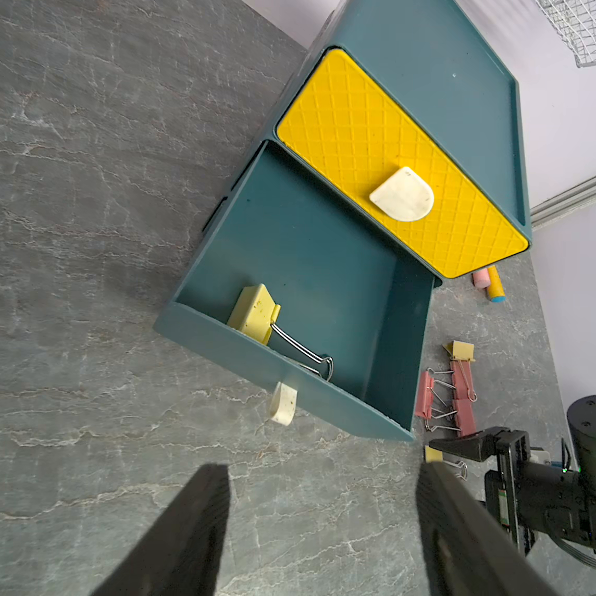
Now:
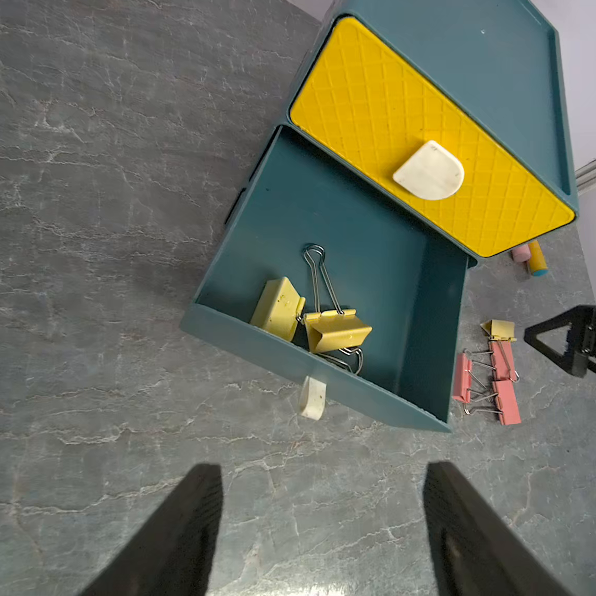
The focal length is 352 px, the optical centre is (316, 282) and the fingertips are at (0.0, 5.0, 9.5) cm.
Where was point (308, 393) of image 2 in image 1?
[279, 398]
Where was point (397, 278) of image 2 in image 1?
[367, 294]
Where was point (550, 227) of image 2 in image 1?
[507, 253]
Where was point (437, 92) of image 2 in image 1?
[413, 123]
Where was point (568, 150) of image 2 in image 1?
[524, 187]
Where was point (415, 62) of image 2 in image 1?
[394, 95]
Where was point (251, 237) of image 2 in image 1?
[230, 245]
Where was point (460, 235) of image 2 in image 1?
[428, 255]
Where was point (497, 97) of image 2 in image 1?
[465, 134]
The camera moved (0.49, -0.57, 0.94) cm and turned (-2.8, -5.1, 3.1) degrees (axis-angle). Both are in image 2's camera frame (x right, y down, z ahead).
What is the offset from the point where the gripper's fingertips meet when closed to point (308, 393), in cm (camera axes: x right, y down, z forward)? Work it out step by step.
In image 1: (279, 398)
Lens distortion: small
Corrected for the turn = (279, 398) rotated by (2.8, 5.1, -3.1) degrees = (317, 380)
Disparity in y = 380 - 393 = -13 px
Pixels from centre = 380 - 282 = 98 px
Depth = (focal length * move down - pixels from centre * move ahead) / disparity = (352 * (-0.57) - 98 * 0.94) / (-13) = (-200.64 - 92.12) / (-13) = -292.76 / (-13) = 22.5 cm
Right of the camera ~ -0.5 cm
Down from the camera ~ 6.7 cm
Offset = (right, down, depth) - fingertips = (-0.5, 6.7, 22.5) - (0.0, 5.0, 9.5) = (-0.5, 1.7, 13.0) cm
Between the fingers? no
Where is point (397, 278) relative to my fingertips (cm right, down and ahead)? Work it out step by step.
In image 1: (367, 294)
Lens distortion: small
Corrected for the turn = (367, 294) rotated by (2.8, 5.1, -3.1) degrees = (400, 273)
Disparity in y = 273 - 278 = -5 px, too small to triangulate
Depth by eye ~ 32.2 cm
Right of the camera = (x - centre x) * depth / focal length = (397 - 316) * 32.2 / 352 = 7.4 cm
Down from the camera = (y - centre y) * depth / focal length = (278 - 282) * 32.2 / 352 = -0.4 cm
Offset = (right, down, depth) - fingertips = (7.4, -0.4, 32.2) - (0.0, 5.0, 9.5) = (7.4, -5.4, 22.7) cm
Between the fingers? no
